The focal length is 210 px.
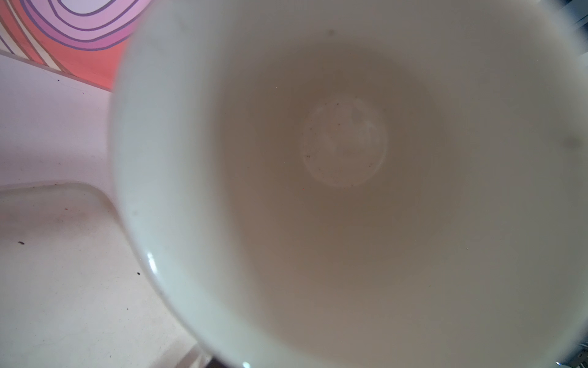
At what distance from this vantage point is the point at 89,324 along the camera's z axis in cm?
22.2

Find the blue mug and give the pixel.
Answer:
[344, 143]

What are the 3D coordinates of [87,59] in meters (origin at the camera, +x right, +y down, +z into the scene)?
(-0.425, -0.230, 0.417)

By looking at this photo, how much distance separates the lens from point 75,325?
0.213 m

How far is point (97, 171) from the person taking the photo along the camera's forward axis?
328 mm

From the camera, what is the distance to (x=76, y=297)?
224 mm

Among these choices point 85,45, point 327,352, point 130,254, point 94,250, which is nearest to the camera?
point 327,352

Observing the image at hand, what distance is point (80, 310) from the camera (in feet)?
0.728

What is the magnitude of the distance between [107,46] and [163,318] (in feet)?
1.652

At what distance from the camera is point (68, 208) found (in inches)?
10.46

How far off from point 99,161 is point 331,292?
43.5cm

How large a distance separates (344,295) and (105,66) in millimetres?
633

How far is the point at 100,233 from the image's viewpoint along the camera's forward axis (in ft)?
0.912

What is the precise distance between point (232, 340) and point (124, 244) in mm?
336

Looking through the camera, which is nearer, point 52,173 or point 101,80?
point 52,173

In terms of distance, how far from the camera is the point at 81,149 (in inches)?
12.92

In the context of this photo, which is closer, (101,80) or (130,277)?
(130,277)

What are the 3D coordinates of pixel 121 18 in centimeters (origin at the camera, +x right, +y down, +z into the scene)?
(-34.5, -29.9, 40.5)

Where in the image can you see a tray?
(47,197)
